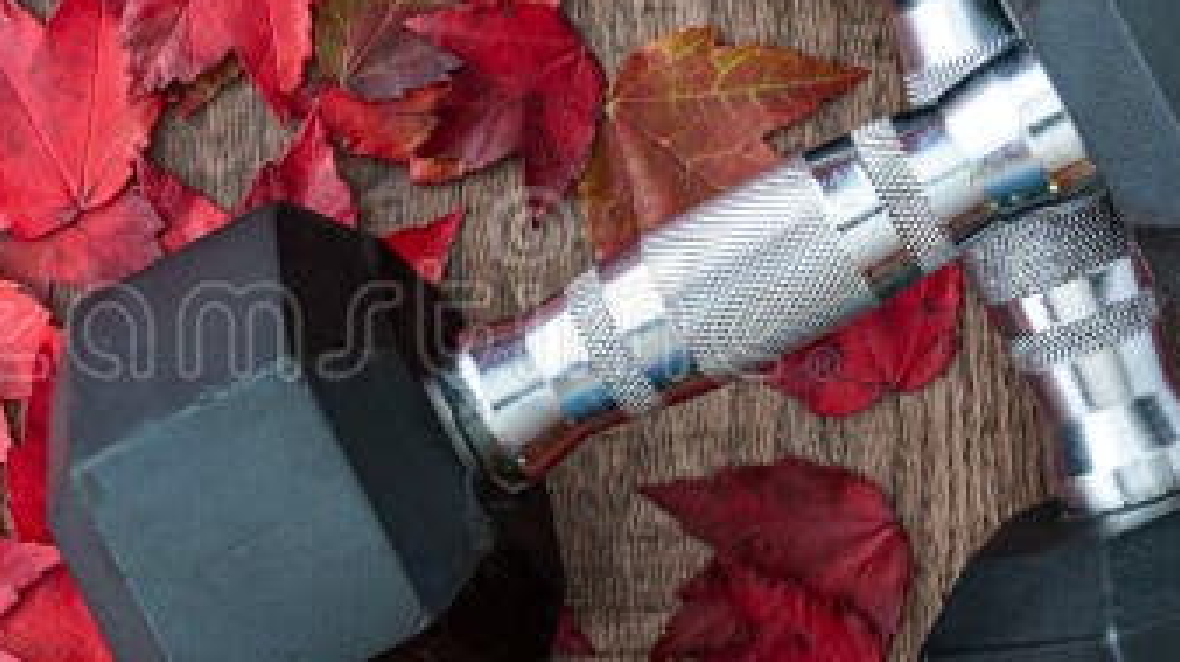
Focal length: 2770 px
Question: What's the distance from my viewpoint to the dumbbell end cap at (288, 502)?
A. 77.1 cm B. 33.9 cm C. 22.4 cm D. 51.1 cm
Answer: D

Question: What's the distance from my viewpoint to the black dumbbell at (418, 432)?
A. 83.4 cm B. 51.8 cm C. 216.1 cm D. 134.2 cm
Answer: B

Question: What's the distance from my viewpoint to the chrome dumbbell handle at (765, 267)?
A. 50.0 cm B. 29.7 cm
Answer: A

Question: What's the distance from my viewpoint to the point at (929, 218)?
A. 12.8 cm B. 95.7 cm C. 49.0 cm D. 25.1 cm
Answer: C

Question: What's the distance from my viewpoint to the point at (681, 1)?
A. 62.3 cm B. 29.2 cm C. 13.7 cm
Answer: A

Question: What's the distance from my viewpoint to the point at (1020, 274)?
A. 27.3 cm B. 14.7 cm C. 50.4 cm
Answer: C

